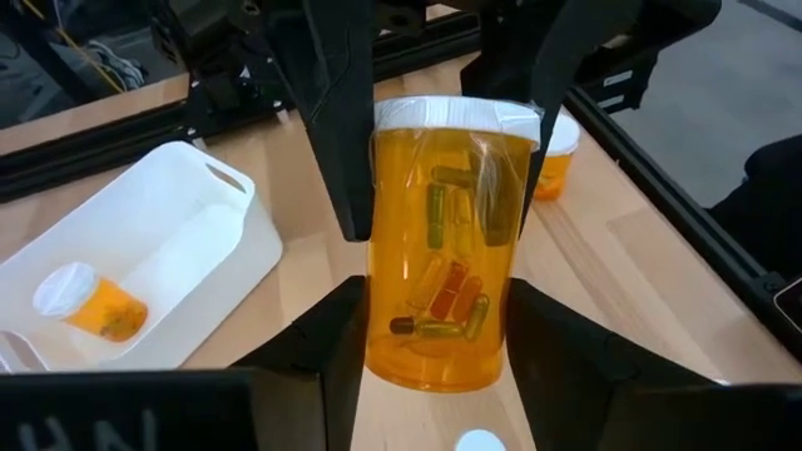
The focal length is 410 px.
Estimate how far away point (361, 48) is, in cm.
9.8
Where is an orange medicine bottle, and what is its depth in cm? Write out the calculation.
Pixel: (437, 251)
Edges: (441, 392), (458, 97)
Span in the image = √((458 - 441)² + (392 - 97)²) = 295 px
Real span ≈ 6.8 cm
Distance from the camera = focal length × real span / span in the image = 410 × 6.8 / 295 = 9.5 cm
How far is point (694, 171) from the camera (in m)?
1.194
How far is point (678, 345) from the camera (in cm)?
27.7
